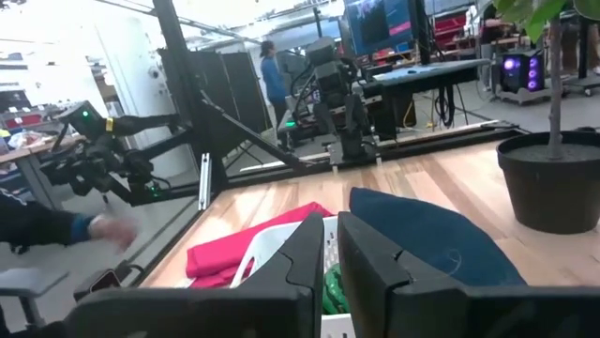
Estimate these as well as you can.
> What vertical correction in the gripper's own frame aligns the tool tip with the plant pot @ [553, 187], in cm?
8.3 cm down
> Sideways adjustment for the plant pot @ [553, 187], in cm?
27.7 cm to the right
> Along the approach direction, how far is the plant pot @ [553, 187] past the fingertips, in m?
About 0.219 m
